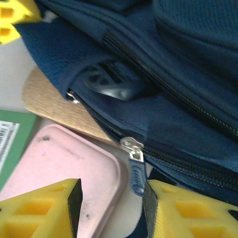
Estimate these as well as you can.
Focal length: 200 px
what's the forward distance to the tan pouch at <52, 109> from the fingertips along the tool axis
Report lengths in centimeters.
about 9.2 centimeters
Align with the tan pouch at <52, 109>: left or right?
left
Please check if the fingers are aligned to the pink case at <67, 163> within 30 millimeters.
no
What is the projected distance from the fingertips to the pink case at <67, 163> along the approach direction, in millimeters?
about 52 millimeters
